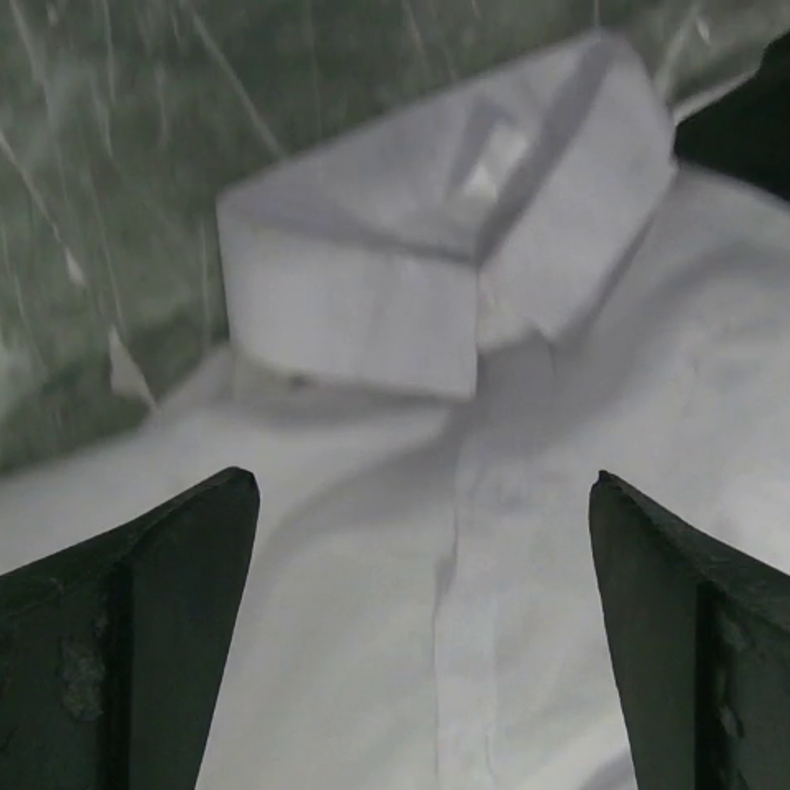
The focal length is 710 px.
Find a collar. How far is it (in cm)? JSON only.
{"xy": [423, 246], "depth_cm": 26.7}
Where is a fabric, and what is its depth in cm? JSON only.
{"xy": [685, 357], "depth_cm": 26.7}
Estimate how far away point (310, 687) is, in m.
0.287
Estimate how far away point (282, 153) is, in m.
0.243
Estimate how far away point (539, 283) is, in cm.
27.6
